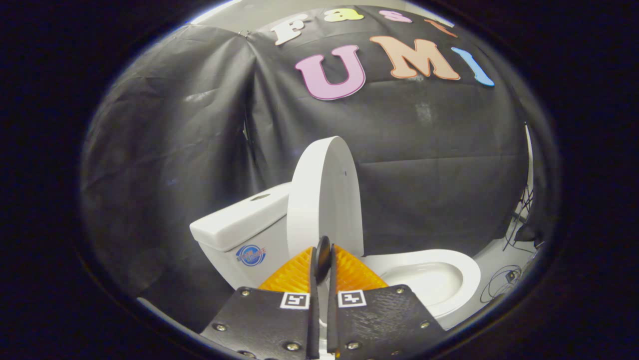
### Less than 6.6 inches from the camera: is that where point <366, 280> is? True or false?
True

### Compute the depth of point <395, 244> in camera coordinates. A rough figure will do.
It's 26 inches away.

### How far back from the lens is point <243, 221>? A rough figure will do.
It's about 8 inches away.

